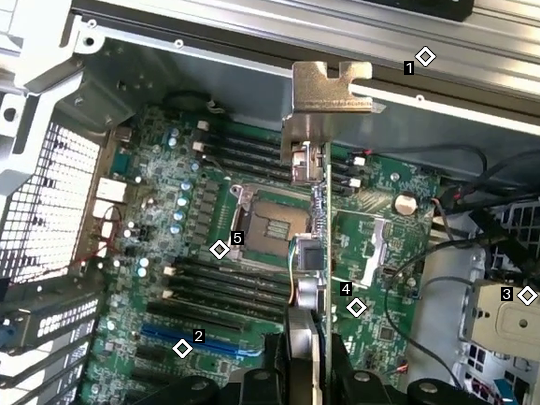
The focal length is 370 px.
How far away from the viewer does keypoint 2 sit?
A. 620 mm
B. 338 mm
B
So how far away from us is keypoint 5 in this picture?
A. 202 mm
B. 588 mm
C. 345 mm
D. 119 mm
C
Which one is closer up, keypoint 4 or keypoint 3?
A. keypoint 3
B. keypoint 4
A
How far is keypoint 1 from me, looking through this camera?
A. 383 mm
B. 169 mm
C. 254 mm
A
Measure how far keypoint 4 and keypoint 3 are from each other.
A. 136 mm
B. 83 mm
A
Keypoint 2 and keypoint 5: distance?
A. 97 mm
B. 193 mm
A
